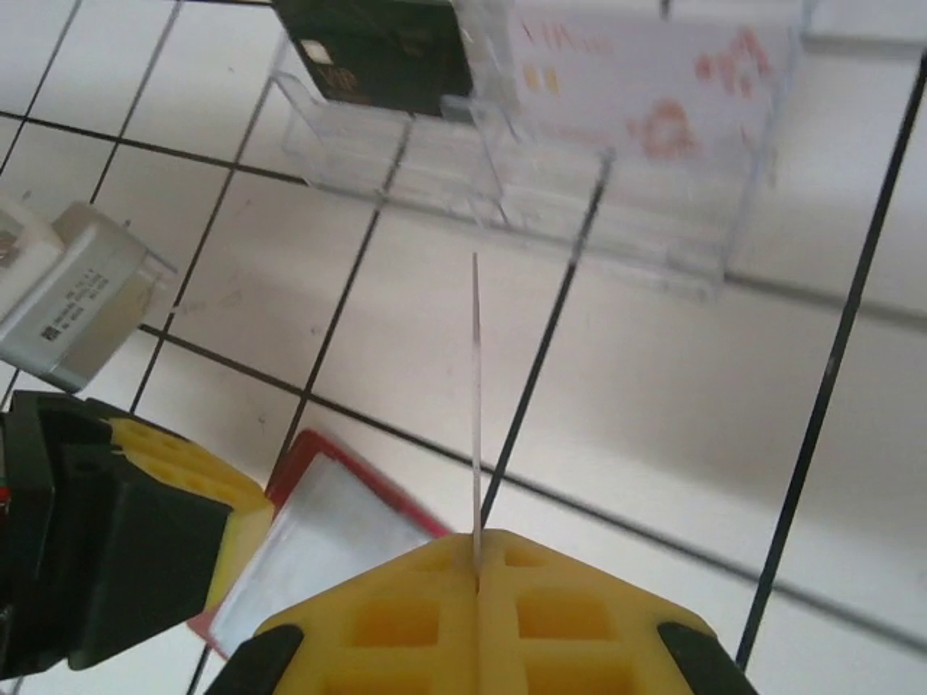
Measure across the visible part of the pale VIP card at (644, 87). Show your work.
Physical size: about 8.5 cm
Endpoints: (514, 76), (773, 98)
Size in the image = sqrt((773 - 514)^2 + (98 - 76)^2) = 260 px
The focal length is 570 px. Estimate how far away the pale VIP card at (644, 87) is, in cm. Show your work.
Distance = focal length * physical size / size in the image = 570 * 8.5 / 260 = 18.6 cm
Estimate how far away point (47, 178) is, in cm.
36.9
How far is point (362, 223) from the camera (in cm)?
27.6
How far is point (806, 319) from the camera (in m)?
0.203
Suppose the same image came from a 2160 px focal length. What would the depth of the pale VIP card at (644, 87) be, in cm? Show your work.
Distance = focal length * physical size / size in the image = 2160 * 8.5 / 260 = 70.6 cm
